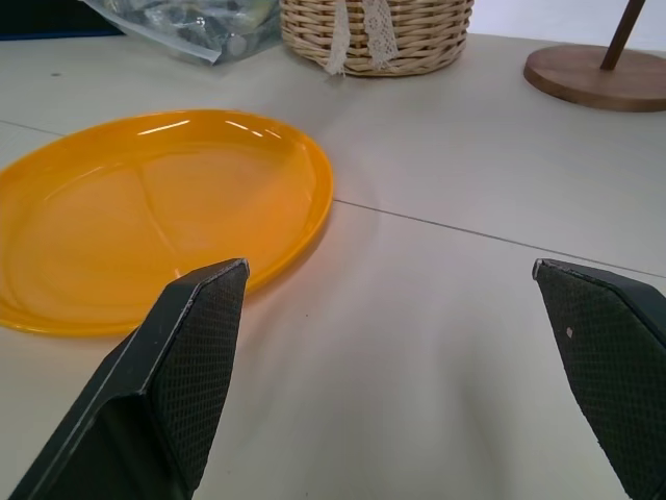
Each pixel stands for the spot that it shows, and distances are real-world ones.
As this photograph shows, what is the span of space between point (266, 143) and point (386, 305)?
157 mm

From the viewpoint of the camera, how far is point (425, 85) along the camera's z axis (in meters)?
0.399

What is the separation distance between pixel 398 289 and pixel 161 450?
0.149m

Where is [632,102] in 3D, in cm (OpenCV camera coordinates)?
(26.5, -12.8, 35.2)

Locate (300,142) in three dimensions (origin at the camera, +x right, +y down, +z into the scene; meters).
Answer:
(-0.018, -0.072, 0.274)

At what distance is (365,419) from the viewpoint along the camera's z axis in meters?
0.149

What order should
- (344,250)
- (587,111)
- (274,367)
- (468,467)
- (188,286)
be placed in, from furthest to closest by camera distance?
(587,111) > (344,250) > (274,367) > (468,467) > (188,286)

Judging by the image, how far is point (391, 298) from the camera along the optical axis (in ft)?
0.636

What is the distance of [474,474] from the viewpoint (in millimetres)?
133

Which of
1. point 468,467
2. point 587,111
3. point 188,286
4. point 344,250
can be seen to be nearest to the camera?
point 188,286

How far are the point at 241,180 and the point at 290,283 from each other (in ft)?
0.325

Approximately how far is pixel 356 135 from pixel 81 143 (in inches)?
7.78

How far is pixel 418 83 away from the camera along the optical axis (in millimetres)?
404

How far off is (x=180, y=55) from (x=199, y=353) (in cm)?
45.4

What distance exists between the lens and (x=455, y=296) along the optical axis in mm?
193

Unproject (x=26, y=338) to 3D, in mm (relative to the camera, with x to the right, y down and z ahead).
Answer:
(-135, 39, 181)

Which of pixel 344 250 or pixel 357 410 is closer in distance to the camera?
pixel 357 410

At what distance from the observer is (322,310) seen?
189mm

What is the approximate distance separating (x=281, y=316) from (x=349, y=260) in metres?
0.049

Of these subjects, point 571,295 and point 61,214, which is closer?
point 571,295

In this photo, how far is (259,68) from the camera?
438mm

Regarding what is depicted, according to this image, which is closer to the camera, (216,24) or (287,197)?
(287,197)

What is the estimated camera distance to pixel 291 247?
0.204m
